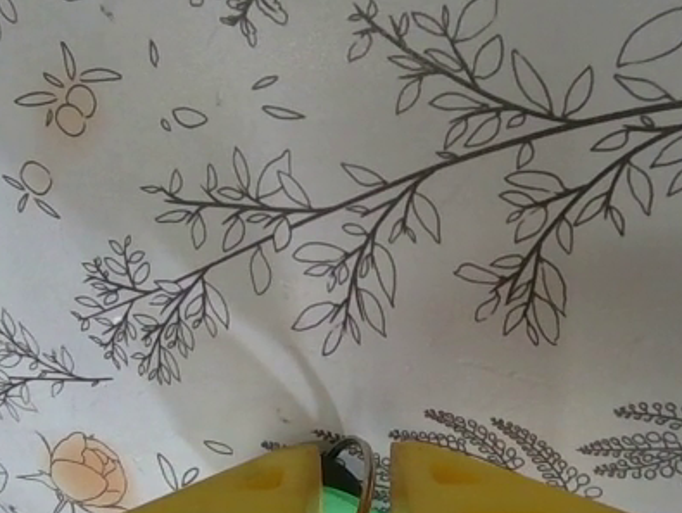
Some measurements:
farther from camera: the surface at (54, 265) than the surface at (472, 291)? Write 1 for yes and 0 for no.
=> 1
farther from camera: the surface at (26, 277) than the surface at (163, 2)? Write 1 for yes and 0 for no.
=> 1
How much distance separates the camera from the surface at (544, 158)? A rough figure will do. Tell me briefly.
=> Depth: 78 millimeters.
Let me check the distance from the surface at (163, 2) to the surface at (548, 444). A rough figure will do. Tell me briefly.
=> Around 79 millimeters.
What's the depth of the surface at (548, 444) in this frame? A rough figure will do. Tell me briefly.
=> Depth: 93 millimeters.
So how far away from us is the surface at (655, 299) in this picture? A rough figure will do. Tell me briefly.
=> Estimated at 81 millimeters.
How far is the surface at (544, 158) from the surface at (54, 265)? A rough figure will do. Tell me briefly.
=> Straight line: 79 millimeters.
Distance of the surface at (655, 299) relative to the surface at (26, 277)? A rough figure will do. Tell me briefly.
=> About 97 millimeters, straight-line.
